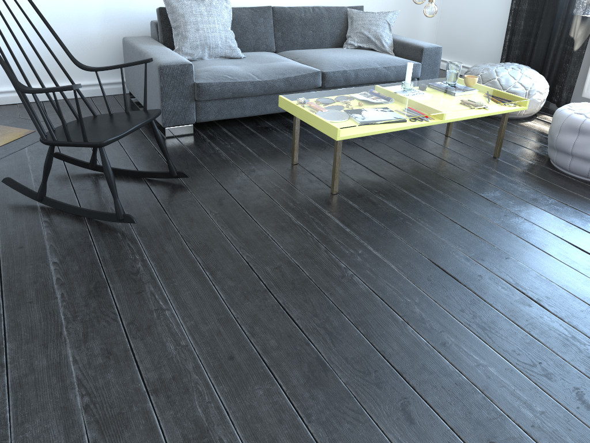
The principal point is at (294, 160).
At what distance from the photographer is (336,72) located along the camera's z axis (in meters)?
3.72

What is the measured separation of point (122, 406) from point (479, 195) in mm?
2047

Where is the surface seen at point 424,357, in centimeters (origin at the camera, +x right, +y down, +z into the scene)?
(41, 63, 162)

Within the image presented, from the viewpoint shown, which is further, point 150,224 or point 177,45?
point 177,45

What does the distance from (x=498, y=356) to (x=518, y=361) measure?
0.06 meters

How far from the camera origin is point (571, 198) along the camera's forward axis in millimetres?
2749

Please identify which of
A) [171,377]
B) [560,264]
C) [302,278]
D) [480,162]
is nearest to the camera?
[171,377]

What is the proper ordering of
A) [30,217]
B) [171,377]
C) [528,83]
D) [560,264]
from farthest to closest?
1. [528,83]
2. [30,217]
3. [560,264]
4. [171,377]

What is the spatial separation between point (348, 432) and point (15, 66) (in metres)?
3.53

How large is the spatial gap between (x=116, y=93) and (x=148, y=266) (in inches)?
98.7

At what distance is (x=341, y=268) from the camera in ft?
6.71

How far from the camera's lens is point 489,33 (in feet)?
16.6

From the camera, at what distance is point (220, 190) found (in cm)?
264

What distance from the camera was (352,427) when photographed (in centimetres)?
137

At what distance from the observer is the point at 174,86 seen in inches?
125

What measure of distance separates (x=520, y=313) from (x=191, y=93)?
2272 millimetres

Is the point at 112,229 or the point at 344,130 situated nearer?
the point at 112,229

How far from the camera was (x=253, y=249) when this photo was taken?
2143mm

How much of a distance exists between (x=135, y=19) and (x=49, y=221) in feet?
7.36

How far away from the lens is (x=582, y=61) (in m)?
4.39

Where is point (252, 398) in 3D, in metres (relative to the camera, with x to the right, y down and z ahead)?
(-0.12, 0.67, 1.44)

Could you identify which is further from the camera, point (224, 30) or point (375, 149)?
point (224, 30)

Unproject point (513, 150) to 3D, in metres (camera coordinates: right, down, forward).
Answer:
(1.46, -0.07, 3.39)
